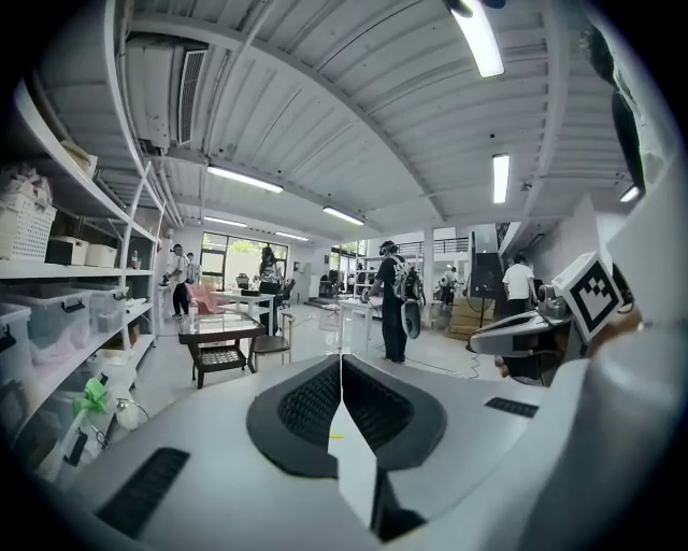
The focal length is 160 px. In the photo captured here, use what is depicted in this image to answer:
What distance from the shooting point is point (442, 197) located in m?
2.920

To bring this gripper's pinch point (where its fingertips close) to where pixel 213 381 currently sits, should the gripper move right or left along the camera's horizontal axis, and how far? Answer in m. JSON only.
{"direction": "left", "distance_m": 1.249}

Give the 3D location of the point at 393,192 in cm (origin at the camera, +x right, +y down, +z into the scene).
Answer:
(105.1, -172.1, 294.6)

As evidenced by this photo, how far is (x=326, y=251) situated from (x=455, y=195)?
4.151m

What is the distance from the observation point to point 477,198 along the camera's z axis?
103.79 inches

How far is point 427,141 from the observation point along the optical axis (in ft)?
5.287

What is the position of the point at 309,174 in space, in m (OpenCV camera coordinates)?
(-0.574, -1.840, 2.585)

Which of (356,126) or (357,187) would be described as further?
(357,187)

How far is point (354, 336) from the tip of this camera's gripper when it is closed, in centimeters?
320.8

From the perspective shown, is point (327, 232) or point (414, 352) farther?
point (327, 232)

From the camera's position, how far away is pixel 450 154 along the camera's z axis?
1.725m

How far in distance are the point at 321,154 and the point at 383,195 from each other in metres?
1.548

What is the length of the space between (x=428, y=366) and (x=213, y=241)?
6.340 meters

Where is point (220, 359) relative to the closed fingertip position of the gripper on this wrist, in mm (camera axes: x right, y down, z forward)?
(-1024, 639, 995)

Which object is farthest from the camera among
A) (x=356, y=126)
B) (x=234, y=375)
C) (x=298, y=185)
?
(x=298, y=185)

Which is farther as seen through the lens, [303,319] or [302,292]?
[302,292]

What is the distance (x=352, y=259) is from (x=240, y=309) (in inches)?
147.82

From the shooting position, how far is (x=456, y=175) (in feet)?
7.006

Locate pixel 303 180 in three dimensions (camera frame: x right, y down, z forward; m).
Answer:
(-0.705, -1.837, 2.743)

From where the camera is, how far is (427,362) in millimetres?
2019

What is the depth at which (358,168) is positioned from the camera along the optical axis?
238.1 cm

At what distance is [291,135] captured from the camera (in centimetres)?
170.7

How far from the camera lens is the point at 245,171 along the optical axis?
222.6 cm

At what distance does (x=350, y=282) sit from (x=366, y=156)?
12.215 feet

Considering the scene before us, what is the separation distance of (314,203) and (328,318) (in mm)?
2944

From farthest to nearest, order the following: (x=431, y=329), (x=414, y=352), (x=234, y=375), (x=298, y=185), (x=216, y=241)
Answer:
(x=216, y=241) → (x=431, y=329) → (x=298, y=185) → (x=414, y=352) → (x=234, y=375)

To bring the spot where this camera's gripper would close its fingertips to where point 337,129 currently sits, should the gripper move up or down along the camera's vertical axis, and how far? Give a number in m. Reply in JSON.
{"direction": "up", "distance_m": 1.939}
